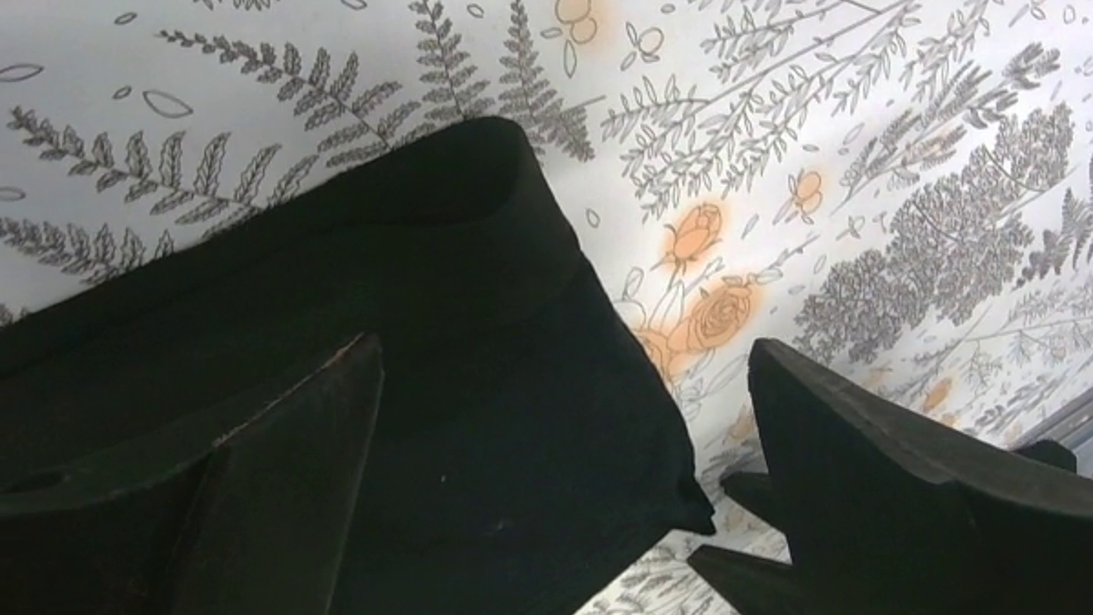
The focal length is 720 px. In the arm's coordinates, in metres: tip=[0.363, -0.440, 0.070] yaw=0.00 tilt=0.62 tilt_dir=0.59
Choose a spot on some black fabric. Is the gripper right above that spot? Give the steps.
Black fabric: pixel (530, 468)
Where the gripper would land: (491, 274)
Offset right in the picture ≈ 0.013 m
Offset up in the picture ≈ -0.082 m
Picture right, in the arm's axes = (cos(yaw), sin(yaw)) = (cos(0.00), sin(0.00)) = (1.000, 0.000)
Picture up, in the arm's axes = (-sin(yaw), cos(yaw)) = (0.000, 1.000)
Move = offset right × picture right + offset up × picture up = 0.013 × (1.000, 0.000) + (-0.082) × (0.000, 1.000) = (0.013, -0.082) m
Target = tip + move = (0.363, -0.440) + (0.013, -0.082) = (0.376, -0.522) m
Length of the move = √(0.013² + (-0.082)²) = 0.083 m
Lined up (within 0.02 m)? 0.083 ≥ 0.02, so no
